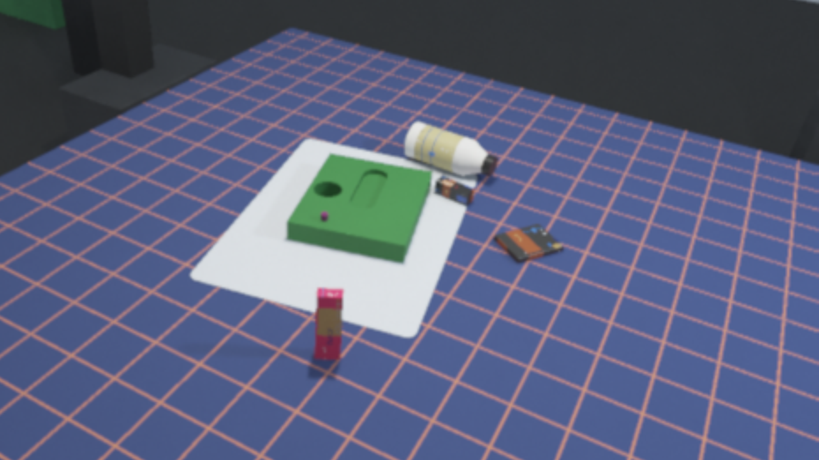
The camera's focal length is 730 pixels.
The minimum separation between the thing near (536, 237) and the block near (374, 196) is 10 centimetres.
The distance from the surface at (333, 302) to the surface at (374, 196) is 28 centimetres.
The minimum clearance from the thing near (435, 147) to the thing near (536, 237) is 11 centimetres.
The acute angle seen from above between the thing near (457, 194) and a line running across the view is 33°.
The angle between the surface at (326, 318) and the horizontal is 90°.
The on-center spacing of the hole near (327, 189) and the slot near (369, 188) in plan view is 5 centimetres.
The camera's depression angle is 35°.
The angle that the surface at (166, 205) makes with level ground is 0°.
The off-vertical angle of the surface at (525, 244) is 90°.
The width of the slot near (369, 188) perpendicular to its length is 3 centimetres.
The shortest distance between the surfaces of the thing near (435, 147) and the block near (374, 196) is 4 centimetres.
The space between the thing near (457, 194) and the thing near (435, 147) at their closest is 3 centimetres.
